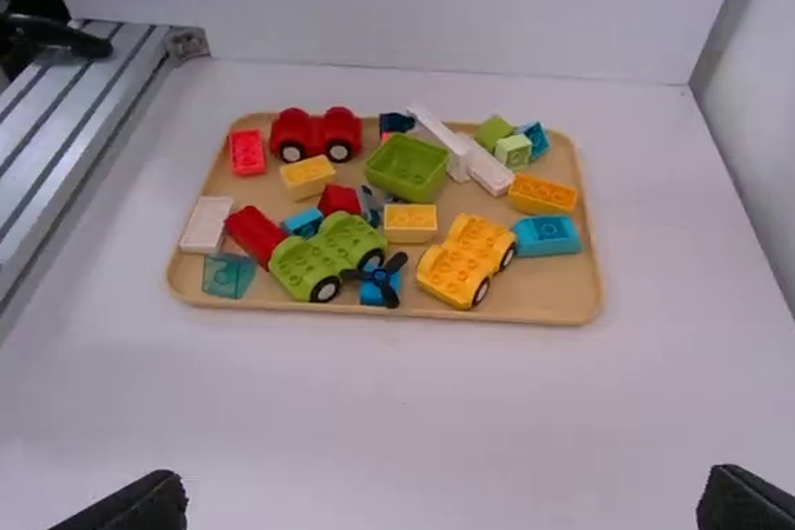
length (the yellow block at 534,196): 6.5 centimetres
length (the blue block at 541,235): 5.9 centimetres
the green box at 406,166 breadth: 7.4 centimetres
width across the blue block at 541,235: 3.8 centimetres
the car at 301,135 distance from lens: 55.7 centimetres
